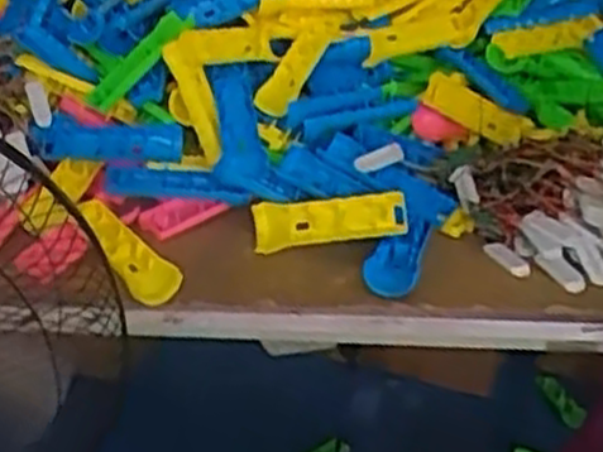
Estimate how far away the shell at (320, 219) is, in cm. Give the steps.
Edges: (254, 229), (407, 217)
Real size ≈ 16.1 cm
Size in the image = √((407 − 254)² + (229 − 217)²) = 153 px
Focal length ≈ 990 px
Depth = focal length × real size ÷ size in the image = 990 × 16.1 ÷ 153 = 104.2 cm
